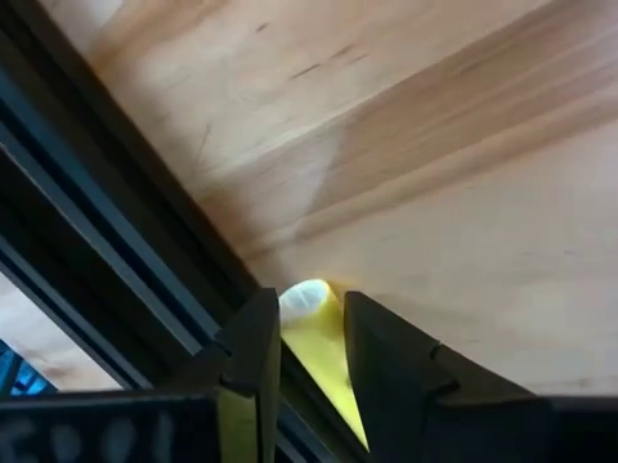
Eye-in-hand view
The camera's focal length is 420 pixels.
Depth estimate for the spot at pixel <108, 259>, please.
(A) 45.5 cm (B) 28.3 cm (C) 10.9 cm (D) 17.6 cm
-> C
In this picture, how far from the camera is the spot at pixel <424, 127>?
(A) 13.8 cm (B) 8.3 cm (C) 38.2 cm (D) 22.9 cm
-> B
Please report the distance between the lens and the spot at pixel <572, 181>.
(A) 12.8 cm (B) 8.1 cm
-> B
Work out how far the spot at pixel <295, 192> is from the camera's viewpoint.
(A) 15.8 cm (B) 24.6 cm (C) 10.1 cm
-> C
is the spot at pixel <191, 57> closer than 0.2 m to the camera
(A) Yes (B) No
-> A
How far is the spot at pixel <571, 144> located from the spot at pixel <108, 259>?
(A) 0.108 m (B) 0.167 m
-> A
